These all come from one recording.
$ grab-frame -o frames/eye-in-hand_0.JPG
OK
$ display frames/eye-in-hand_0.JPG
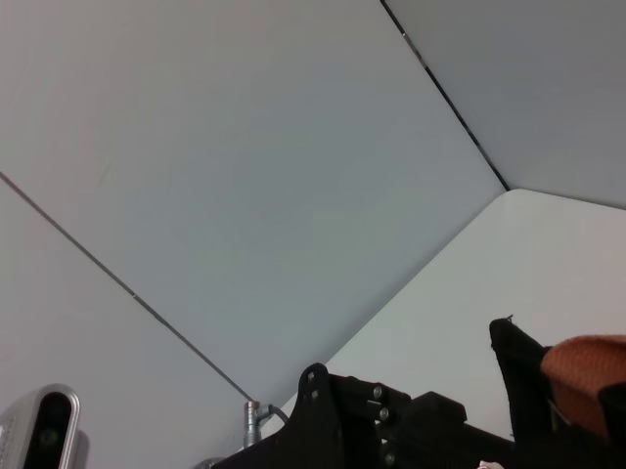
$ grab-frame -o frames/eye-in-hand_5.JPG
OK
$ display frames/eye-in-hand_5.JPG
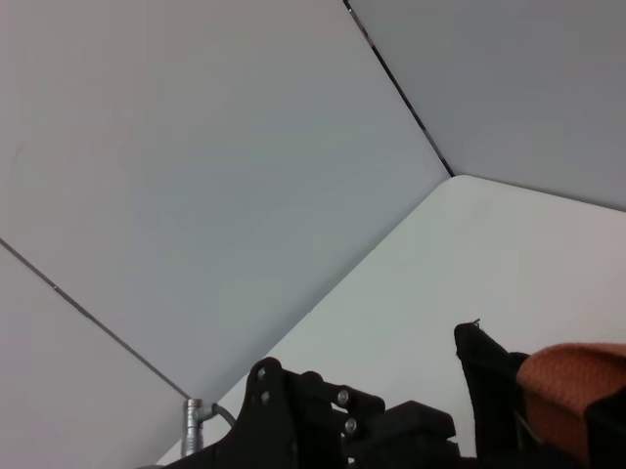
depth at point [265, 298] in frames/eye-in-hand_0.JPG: 68.8 cm.
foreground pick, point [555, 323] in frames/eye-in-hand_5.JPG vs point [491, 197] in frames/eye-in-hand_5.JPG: Point [555, 323] in frames/eye-in-hand_5.JPG.
